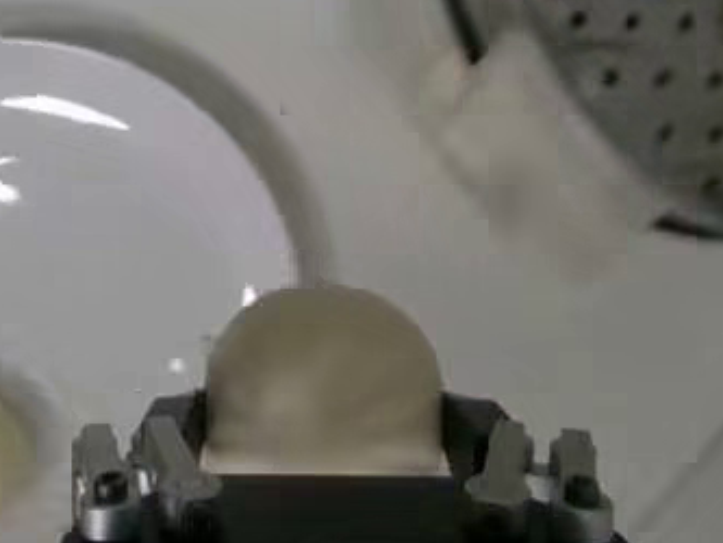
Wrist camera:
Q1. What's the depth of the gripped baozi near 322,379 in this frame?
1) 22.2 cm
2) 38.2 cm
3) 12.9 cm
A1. 1

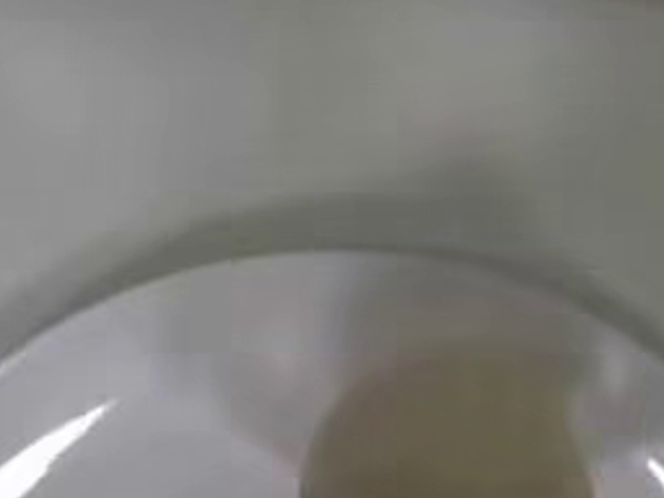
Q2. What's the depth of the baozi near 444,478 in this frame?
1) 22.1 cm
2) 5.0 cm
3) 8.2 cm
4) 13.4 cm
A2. 1

